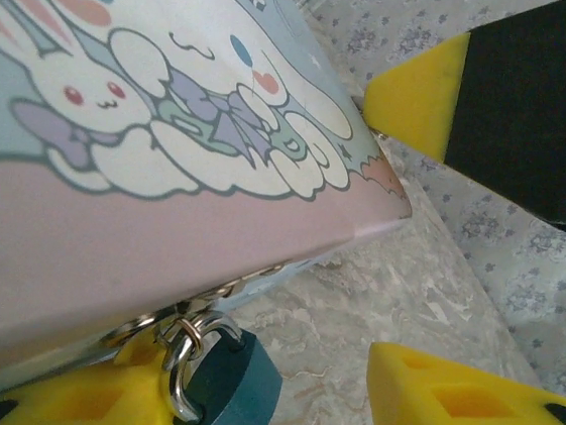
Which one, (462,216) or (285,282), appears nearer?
(285,282)

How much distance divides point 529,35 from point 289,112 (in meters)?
0.06

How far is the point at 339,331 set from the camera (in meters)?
0.20

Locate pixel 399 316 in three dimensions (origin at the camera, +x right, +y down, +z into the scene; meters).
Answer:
(0.078, 0.070, 0.268)

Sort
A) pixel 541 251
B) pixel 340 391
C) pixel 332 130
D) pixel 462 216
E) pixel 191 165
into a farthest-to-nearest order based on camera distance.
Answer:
pixel 462 216 → pixel 541 251 → pixel 340 391 → pixel 332 130 → pixel 191 165

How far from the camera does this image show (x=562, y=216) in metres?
0.10

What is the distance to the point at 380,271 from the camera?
0.935 feet

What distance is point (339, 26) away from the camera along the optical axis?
677 millimetres

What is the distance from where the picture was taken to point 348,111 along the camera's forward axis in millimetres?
129

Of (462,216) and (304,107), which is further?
(462,216)

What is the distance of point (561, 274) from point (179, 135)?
61.8cm

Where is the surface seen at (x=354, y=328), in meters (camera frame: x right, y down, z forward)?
(0.039, 0.063, 0.215)

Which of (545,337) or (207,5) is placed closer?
(207,5)

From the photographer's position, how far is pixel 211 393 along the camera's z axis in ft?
0.23

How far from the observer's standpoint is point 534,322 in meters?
0.55

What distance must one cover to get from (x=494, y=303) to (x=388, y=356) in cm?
57.5

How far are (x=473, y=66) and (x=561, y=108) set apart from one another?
0.02m

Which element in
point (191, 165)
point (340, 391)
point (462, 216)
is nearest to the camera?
point (191, 165)

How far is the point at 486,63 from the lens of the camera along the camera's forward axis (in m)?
0.10

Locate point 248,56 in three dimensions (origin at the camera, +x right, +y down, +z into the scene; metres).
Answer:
(-0.008, -0.034, 0.087)

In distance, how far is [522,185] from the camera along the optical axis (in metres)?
0.10

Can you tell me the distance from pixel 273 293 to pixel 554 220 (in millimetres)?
110

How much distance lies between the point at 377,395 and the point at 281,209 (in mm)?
46
